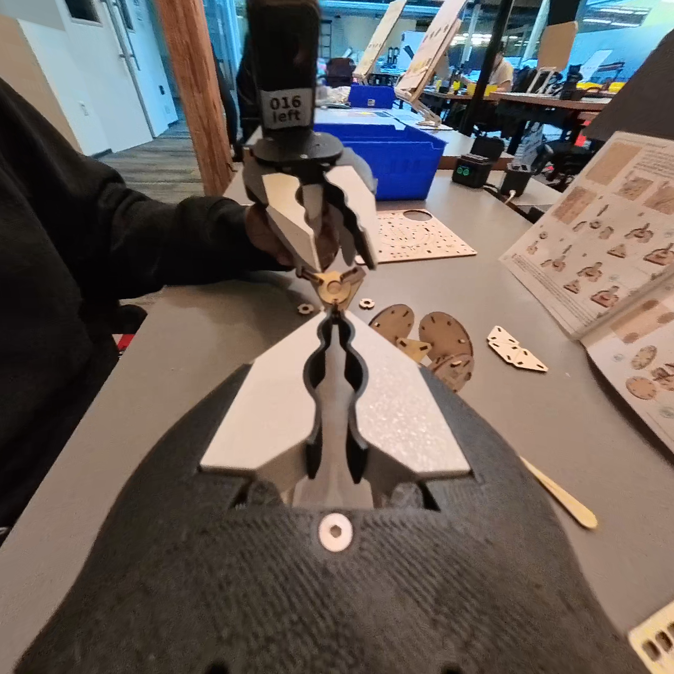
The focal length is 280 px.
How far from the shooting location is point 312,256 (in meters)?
0.167

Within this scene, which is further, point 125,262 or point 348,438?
point 125,262

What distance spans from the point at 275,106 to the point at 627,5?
7.165 m

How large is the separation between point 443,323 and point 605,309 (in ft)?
0.595

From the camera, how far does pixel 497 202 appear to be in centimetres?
59.8

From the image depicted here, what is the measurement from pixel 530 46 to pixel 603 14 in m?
0.948

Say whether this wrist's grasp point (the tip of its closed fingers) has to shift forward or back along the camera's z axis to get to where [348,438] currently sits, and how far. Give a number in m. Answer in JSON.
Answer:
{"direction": "back", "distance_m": 0.075}

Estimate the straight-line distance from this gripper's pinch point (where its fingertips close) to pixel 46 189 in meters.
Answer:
0.325

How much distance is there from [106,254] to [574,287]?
522 millimetres

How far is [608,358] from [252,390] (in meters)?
0.313

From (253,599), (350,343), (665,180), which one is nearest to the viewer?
(253,599)

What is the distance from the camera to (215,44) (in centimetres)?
459.8

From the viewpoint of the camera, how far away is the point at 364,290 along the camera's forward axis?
34.5 cm

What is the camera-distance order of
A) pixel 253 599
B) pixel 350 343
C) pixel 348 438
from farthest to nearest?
pixel 350 343
pixel 348 438
pixel 253 599

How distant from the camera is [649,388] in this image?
0.217 meters

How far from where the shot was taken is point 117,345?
0.341 meters

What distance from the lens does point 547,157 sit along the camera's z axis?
0.581 meters

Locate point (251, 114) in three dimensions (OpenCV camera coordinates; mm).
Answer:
(-582, -1511, 1924)

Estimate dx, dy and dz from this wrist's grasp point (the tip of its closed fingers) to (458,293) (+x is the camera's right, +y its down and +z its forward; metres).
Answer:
(0.149, -0.038, 0.193)

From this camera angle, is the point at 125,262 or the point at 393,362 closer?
the point at 393,362

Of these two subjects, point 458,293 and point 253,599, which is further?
point 458,293

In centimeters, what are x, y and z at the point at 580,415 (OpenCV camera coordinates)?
(19.6, 6.3, 22.8)

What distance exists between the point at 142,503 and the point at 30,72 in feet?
14.393

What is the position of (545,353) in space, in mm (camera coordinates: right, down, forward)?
(205, 16, 277)

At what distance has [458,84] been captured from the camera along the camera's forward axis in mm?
3568

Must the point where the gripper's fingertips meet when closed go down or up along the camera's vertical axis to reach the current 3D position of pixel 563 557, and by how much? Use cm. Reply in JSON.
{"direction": "down", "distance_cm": 5.4}

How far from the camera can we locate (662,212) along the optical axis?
0.838ft
